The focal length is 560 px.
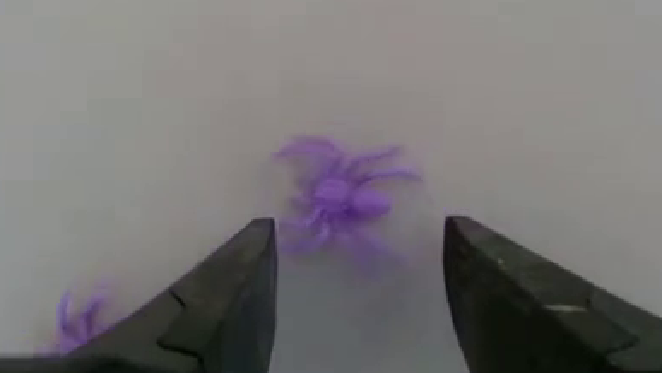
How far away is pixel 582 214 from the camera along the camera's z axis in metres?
0.130

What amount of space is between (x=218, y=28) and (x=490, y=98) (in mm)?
66

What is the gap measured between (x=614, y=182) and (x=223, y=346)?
0.343 ft

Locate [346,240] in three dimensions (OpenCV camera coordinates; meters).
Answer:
(0.003, 0.012, 0.125)

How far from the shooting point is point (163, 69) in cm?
12.6

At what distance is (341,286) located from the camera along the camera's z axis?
12.4cm

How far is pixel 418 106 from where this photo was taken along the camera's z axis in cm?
13.0

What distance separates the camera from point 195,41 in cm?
12.8

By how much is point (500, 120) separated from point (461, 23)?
25 millimetres

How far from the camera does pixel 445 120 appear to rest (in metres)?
0.131

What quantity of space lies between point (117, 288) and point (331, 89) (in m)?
0.065

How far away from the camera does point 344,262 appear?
125 mm

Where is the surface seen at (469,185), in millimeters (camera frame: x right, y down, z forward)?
(32, 0, 129)

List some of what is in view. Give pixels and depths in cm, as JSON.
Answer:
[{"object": "tiny purple spider", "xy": [342, 199], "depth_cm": 12.5}]

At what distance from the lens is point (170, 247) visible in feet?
0.400
